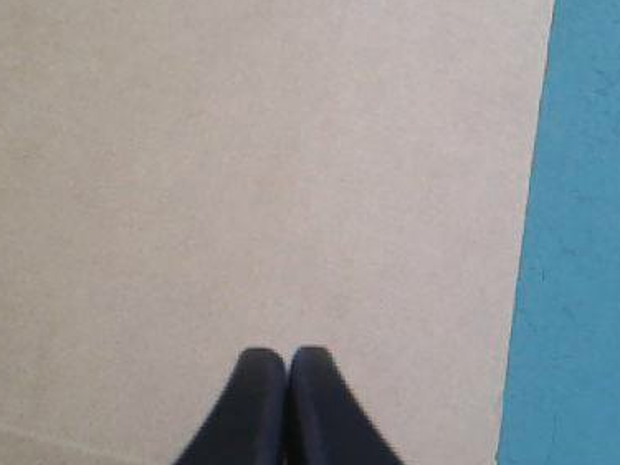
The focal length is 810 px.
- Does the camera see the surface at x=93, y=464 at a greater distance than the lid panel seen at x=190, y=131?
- Nope.
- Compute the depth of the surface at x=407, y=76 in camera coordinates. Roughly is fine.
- Around 39 cm.
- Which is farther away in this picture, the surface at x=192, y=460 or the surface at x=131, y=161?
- The surface at x=131, y=161.
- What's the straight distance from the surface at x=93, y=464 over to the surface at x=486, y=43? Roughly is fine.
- Around 27 cm.
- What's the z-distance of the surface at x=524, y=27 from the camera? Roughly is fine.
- Around 41 cm.
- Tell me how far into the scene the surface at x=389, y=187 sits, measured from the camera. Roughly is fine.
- Around 37 cm.
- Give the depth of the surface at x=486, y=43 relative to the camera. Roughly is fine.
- Around 41 cm.
